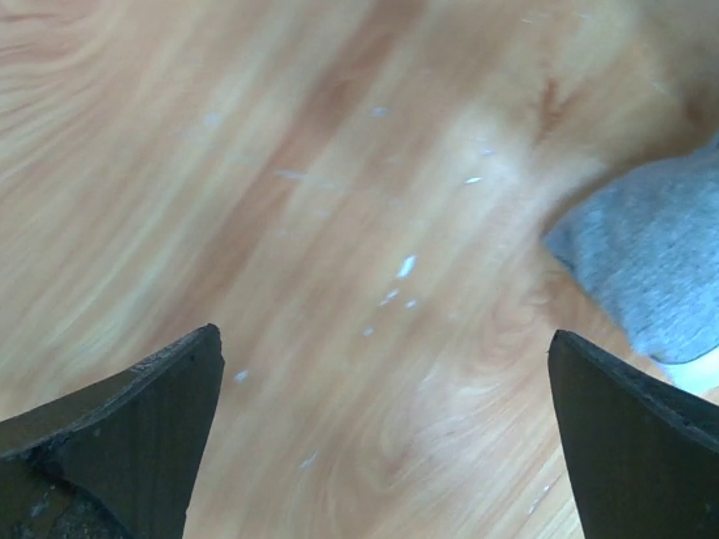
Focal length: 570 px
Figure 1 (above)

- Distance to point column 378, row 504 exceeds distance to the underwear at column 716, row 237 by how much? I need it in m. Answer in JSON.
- {"value_m": 0.05}
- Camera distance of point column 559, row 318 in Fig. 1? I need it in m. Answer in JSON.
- {"value_m": 0.20}
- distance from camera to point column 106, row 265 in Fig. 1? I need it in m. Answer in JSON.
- {"value_m": 0.20}
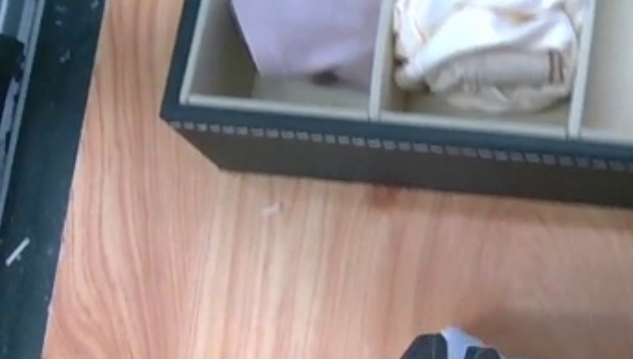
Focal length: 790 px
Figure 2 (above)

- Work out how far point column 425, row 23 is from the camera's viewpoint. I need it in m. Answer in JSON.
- {"value_m": 0.24}
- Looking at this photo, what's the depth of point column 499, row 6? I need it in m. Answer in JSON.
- {"value_m": 0.22}
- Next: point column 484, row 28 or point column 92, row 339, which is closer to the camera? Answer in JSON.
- {"value": "point column 484, row 28"}
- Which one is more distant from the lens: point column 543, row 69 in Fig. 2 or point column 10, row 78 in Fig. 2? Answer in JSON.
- {"value": "point column 10, row 78 in Fig. 2"}
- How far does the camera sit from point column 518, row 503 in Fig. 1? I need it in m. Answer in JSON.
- {"value_m": 0.21}
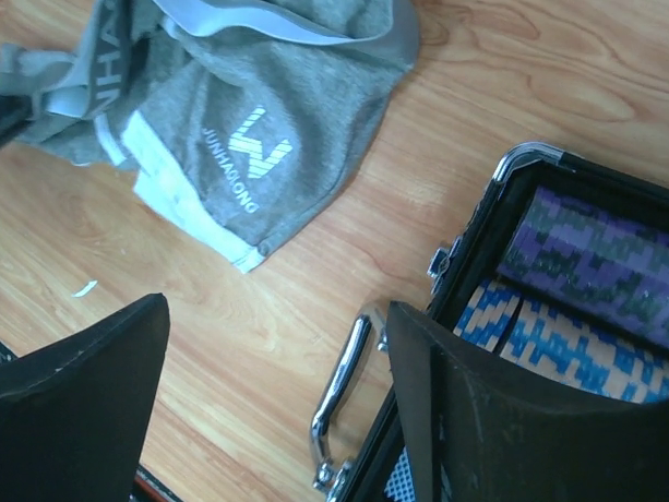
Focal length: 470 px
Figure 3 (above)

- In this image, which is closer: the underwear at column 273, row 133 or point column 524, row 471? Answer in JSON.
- {"value": "point column 524, row 471"}
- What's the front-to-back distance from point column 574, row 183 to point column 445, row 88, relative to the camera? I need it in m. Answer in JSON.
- {"value_m": 0.04}
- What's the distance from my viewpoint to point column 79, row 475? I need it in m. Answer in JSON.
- {"value_m": 0.09}
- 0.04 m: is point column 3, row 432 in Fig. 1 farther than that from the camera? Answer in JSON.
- {"value": true}
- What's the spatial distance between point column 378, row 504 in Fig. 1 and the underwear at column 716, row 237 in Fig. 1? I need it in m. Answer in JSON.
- {"value_m": 0.15}
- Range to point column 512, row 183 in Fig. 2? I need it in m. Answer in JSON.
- {"value_m": 0.25}
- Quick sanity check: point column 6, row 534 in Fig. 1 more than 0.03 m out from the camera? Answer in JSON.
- {"value": true}
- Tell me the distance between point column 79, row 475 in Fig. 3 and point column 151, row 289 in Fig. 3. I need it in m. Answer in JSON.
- {"value_m": 0.25}
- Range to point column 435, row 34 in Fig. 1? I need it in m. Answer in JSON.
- {"value_m": 0.19}
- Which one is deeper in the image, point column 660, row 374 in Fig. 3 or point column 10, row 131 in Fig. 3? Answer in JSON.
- {"value": "point column 10, row 131 in Fig. 3"}
